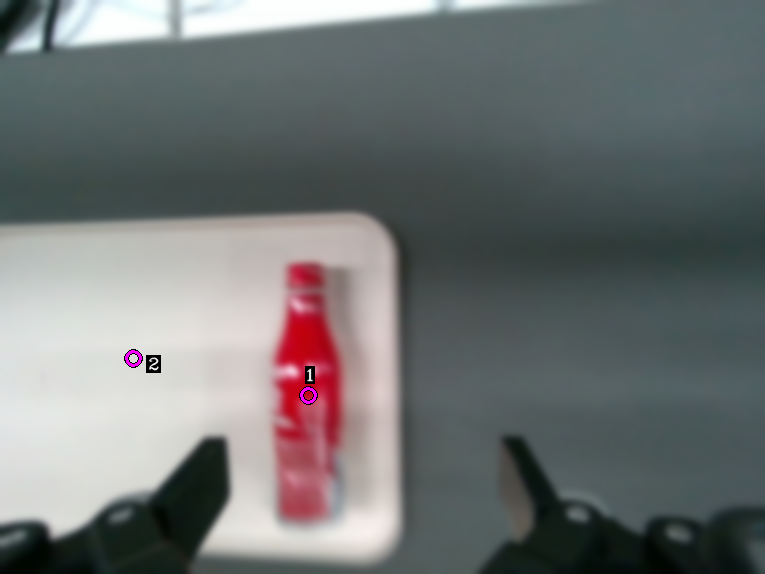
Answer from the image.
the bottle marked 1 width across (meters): 0.047
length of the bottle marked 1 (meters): 0.190
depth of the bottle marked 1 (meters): 0.329
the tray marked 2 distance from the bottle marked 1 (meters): 0.167
